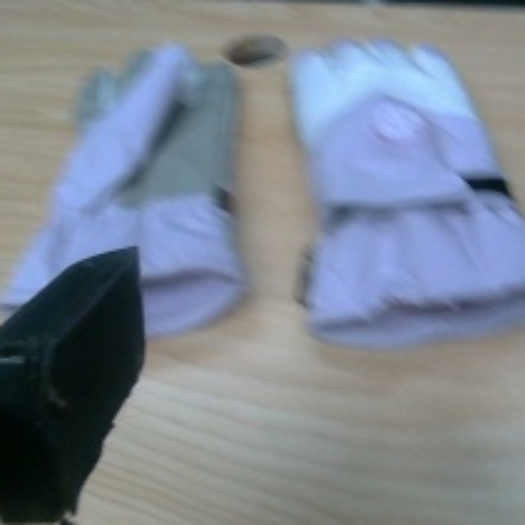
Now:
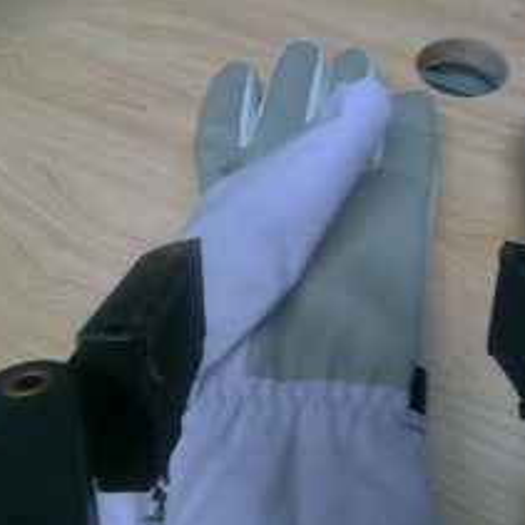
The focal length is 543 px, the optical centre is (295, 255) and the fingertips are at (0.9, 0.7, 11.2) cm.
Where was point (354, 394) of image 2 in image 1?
[179, 202]
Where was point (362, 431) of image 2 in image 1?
[184, 215]
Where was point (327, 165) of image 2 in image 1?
[150, 93]
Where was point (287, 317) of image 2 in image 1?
[143, 181]
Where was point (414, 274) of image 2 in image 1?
[216, 146]
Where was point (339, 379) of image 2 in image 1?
[170, 198]
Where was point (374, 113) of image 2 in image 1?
[175, 61]
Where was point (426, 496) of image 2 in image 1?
[223, 235]
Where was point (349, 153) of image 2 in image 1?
[160, 84]
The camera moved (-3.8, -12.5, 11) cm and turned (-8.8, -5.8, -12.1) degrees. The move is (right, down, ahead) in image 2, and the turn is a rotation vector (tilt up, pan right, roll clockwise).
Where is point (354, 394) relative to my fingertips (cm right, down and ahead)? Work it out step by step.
In image 1: (179, 202)
Lens distortion: small
Without the rotation = (179, 202) rotated by (8.8, 5.8, 12.1) degrees = (255, 100)
Parallax in y = 100 − 394 = -294 px
Pixels from centre = 100 − 255 = -155 px
Depth = (focal length × move down − pixels from centre × move ahead) ÷ parallax = (543 × (-12.5) − (-155) × 11) ÷ (-294) = (-6787.5 − (-1705)) ÷ (-294) = -5082.5 ÷ (-294) = 17.3 cm
Right of the camera = (x − centre x) × depth ÷ focal length = (354 − 295) × 17.3 ÷ 543 = 1.9 cm
Down from the camera = (y − centre y) × depth ÷ focal length = (394 − 255) × 17.3 ÷ 543 = 4.4 cm
From the fingertips = (right, down, depth) − fingertips = (1.9, 4.4, 17.3) − (0.9, 0.7, 11.2) = (1.0, 3.7, 6.1) cm
If I closed now, would that point be between the fingertips? no
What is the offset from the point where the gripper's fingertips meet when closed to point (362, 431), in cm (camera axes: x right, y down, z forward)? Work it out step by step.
In image 1: (184, 215)
Lens distortion: small
Without the rotation = (184, 215) rotated by (8.8, 5.8, 12.1) degrees = (258, 114)
Parallax in y = 114 − 431 = -317 px
Pixels from centre = 114 − 255 = -141 px
Depth = (focal length × move down − pixels from centre × move ahead) ÷ parallax = (543 × (-12.5) − (-141) × 11) ÷ (-317) = (-6787.5 − (-1551)) ÷ (-317) = -5236.5 ÷ (-317) = 16.5 cm
Right of the camera = (x − centre x) × depth ÷ focal length = (362 − 295) × 16.5 ÷ 543 = 2.0 cm
Down from the camera = (y − centre y) × depth ÷ focal length = (431 − 255) × 16.5 ÷ 543 = 5.3 cm
From the fingertips = (right, down, depth) − fingertips = (2.0, 5.3, 16.5) − (0.9, 0.7, 11.2) = (1.1, 4.6, 5.3) cm
If I closed now, would that point be between the fingertips? no
